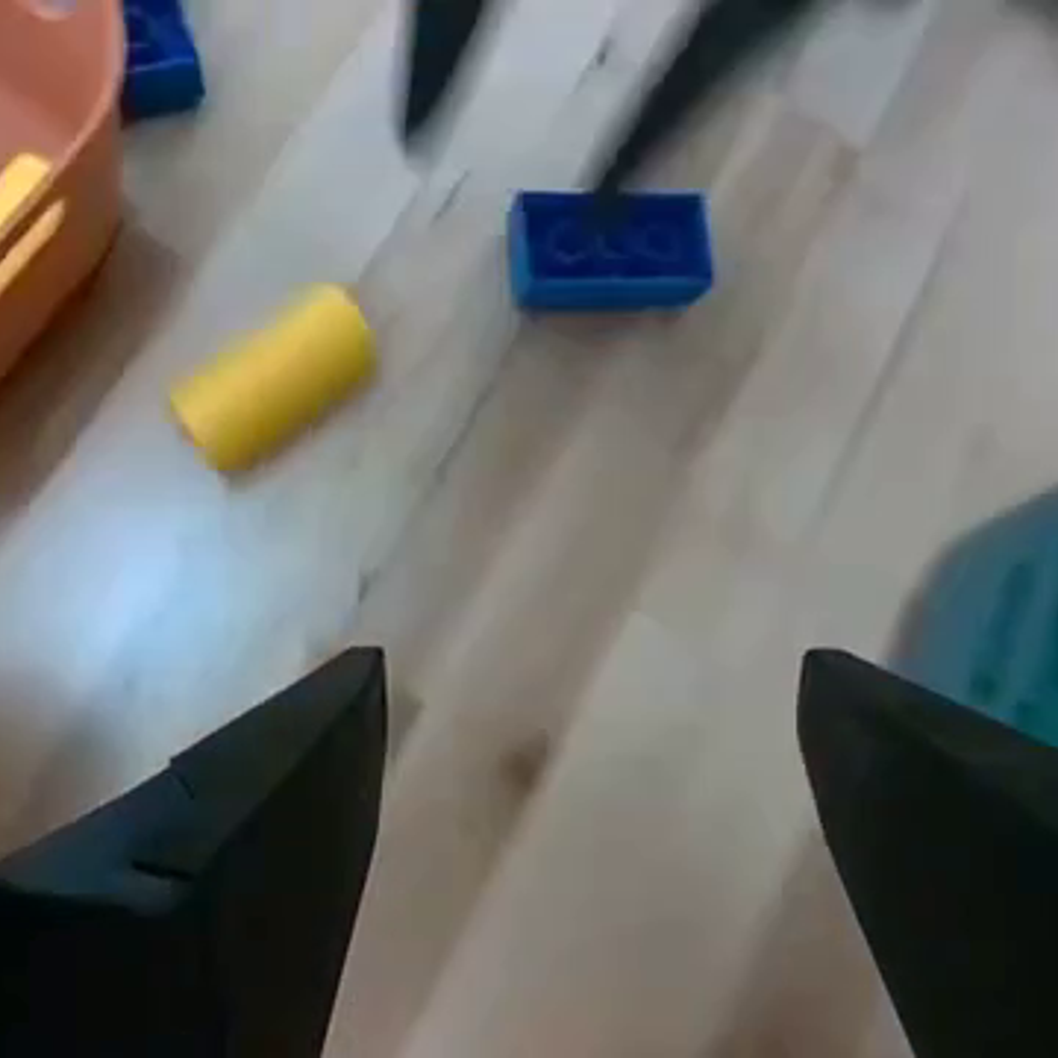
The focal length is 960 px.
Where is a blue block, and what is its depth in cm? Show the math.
Pixel: (609, 251)
Endpoints: (509, 252), (712, 252)
Span in the image = 712 - 509 = 203 px
Physical span ≈ 6.8 cm
Distance from the camera = focal length * physical span / span in the image = 960 * 6.8 / 203 = 32.2 cm
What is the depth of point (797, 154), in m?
0.355
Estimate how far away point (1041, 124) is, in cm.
38.2
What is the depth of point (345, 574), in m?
0.294
